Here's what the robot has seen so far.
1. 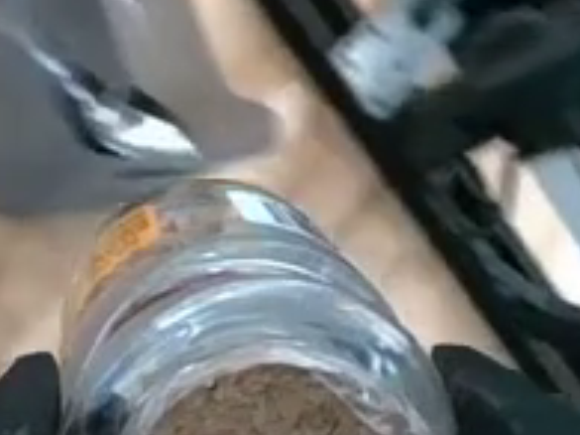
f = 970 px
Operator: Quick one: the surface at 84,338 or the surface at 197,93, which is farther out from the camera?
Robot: the surface at 197,93
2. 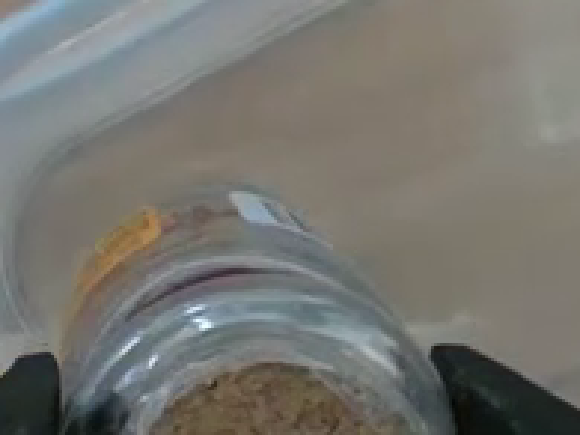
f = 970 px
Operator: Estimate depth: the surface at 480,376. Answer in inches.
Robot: 3.9 in
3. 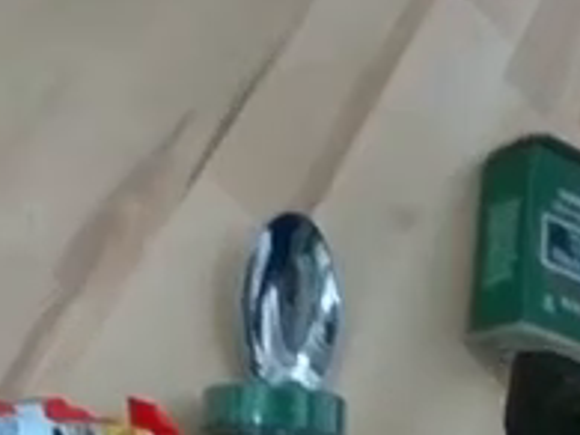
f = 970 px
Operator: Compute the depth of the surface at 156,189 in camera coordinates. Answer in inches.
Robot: 12.8 in
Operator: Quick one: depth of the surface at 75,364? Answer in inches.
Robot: 11.5 in
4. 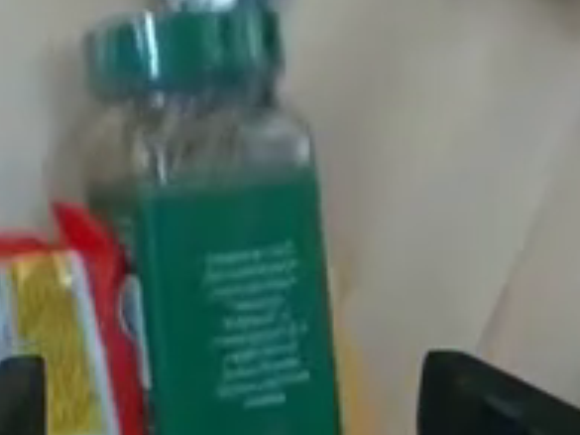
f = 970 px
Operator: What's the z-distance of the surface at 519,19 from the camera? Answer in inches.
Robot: 11.2 in
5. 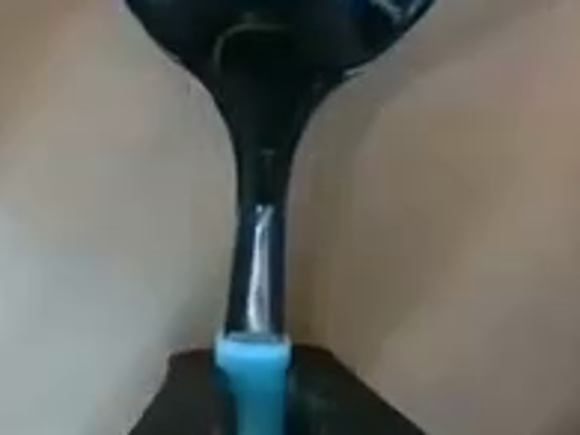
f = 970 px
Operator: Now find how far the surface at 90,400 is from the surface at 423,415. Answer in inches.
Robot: 1.6 in
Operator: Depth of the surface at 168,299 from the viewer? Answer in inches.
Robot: 4.0 in
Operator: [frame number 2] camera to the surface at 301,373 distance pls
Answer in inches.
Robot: 3.3 in
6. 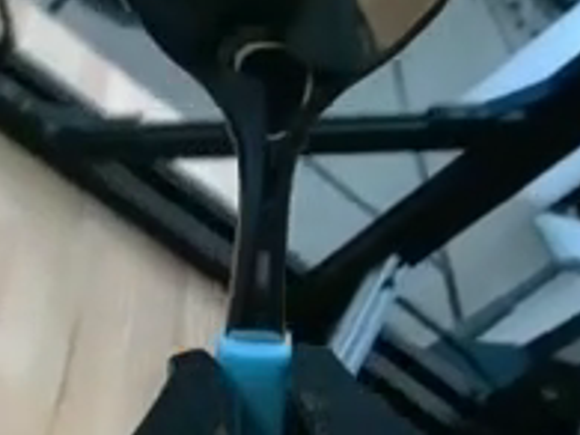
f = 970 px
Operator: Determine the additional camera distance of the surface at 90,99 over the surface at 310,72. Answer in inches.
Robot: 23.2 in
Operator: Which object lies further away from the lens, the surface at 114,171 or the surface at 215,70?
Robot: the surface at 114,171
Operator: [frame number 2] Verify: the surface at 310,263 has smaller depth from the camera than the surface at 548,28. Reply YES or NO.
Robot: YES
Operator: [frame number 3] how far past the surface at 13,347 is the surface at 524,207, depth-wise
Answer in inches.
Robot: 3.6 in
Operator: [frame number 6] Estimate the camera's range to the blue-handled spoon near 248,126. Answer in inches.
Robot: 4.3 in
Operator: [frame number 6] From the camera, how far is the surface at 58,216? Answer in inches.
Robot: 24.4 in
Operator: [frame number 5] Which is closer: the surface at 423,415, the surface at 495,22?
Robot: the surface at 495,22
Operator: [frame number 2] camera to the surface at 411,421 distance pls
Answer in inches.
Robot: 3.4 in
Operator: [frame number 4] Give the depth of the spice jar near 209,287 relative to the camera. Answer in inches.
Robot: 7.6 in
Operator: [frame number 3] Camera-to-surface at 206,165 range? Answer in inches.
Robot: 13.3 in
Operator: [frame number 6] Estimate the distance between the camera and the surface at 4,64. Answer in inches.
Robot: 25.2 in
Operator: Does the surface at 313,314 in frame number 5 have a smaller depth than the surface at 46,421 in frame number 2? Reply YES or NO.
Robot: NO
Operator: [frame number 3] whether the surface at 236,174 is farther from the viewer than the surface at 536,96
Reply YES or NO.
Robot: NO
